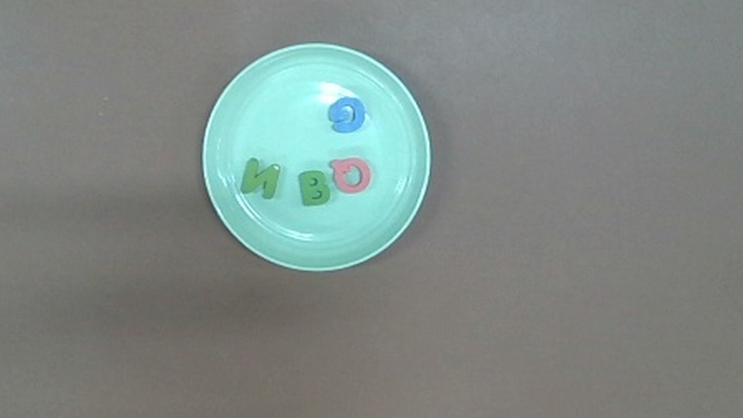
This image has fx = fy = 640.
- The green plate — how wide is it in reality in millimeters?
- Approx. 199 mm
